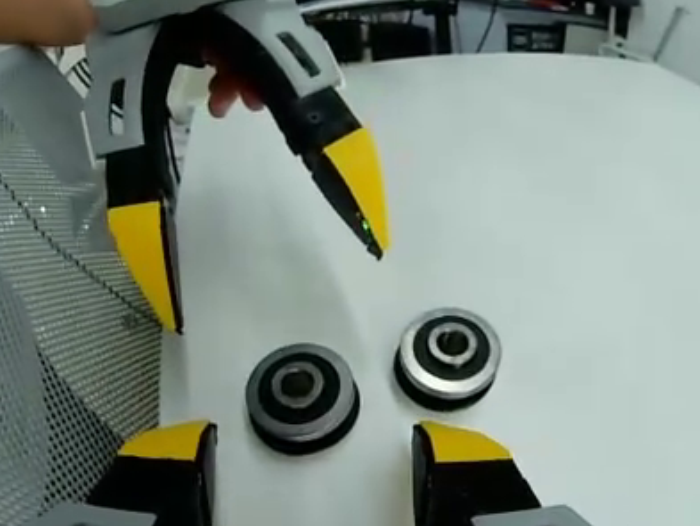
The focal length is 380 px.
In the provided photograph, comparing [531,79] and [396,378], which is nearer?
[396,378]

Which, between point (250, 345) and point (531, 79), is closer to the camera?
point (250, 345)

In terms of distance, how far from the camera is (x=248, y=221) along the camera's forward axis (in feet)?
0.806

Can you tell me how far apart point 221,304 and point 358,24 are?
316.8cm

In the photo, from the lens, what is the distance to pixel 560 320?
0.169 metres

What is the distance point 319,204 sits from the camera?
0.833ft

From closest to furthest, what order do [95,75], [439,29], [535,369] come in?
[95,75]
[535,369]
[439,29]

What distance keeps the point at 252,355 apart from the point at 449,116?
30.2 centimetres

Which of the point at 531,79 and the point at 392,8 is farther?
the point at 392,8

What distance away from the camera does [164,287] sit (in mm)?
118

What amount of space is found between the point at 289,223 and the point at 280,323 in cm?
8.1

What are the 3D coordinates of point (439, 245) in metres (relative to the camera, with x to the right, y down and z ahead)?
(0.052, -0.010, 0.216)

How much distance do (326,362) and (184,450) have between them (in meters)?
0.069

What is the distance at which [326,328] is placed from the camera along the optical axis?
179 millimetres

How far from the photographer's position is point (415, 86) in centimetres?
43.2

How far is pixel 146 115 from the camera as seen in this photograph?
0.123 meters

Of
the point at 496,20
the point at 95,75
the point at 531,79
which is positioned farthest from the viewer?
the point at 496,20

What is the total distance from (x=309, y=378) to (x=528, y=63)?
62.9 cm

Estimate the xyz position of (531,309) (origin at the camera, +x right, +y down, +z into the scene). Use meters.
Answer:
(0.093, 0.025, 0.176)

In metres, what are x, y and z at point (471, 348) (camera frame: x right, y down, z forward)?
(0.048, 0.034, 0.141)

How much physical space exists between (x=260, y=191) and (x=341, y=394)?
183mm

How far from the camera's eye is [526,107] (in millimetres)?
370

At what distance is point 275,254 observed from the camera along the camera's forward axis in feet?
0.721
